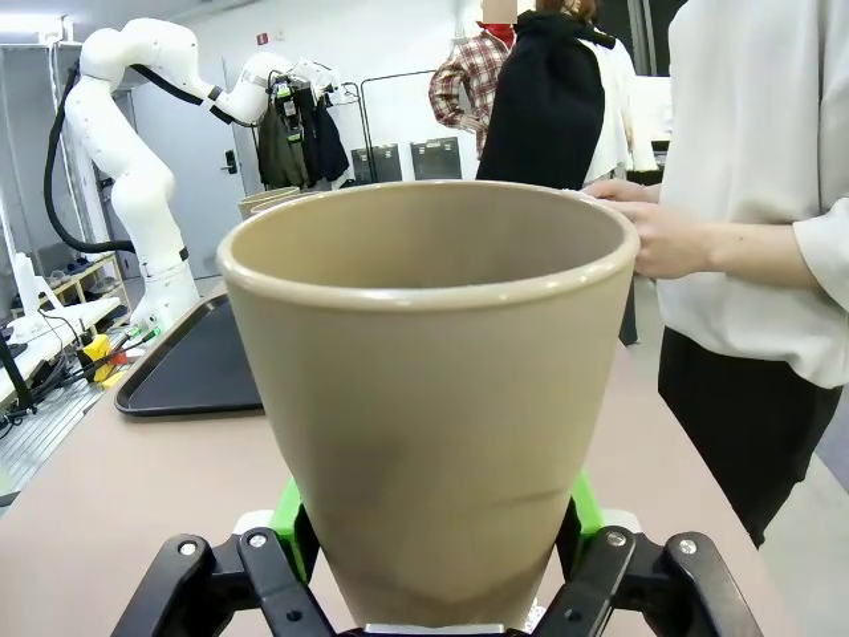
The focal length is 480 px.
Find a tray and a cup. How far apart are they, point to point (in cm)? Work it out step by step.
Tray: at (195, 372), depth ≈ 53.6 cm
Cup: at (429, 324), depth ≈ 6.2 cm
Offset across the image ≈ 26.3 cm
Depth offset = 53.6 - 6.2 = 47.4 cm
Straight-line distance = √(offset across the image² + depth offset²) = √(26.3² + 47.4²) = 54.2 cm
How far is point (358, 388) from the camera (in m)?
0.068
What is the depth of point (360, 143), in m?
4.219
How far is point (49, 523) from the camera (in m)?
0.314
